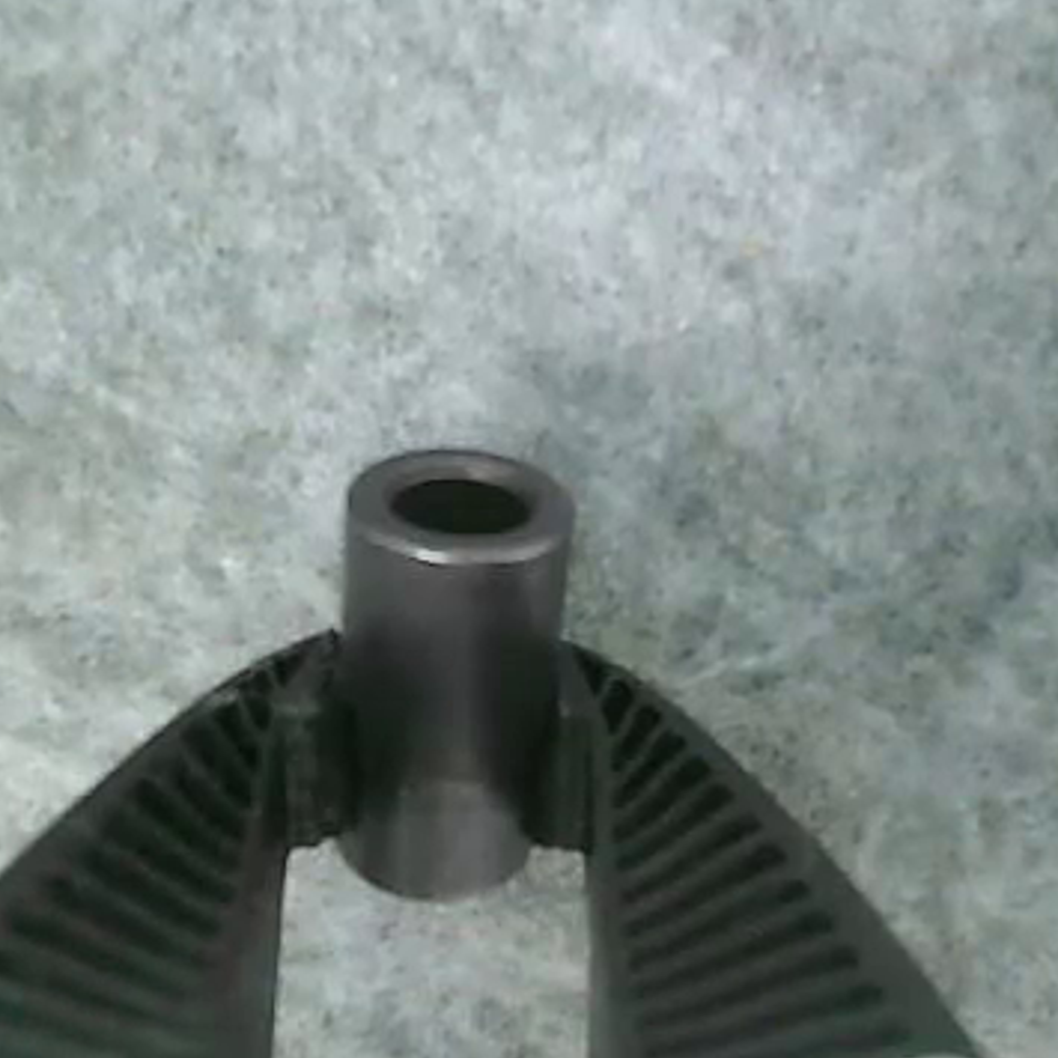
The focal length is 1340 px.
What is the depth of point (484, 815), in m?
0.12
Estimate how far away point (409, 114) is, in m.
0.14
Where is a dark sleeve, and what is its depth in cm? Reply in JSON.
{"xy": [457, 657], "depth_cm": 11.1}
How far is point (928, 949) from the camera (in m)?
0.15
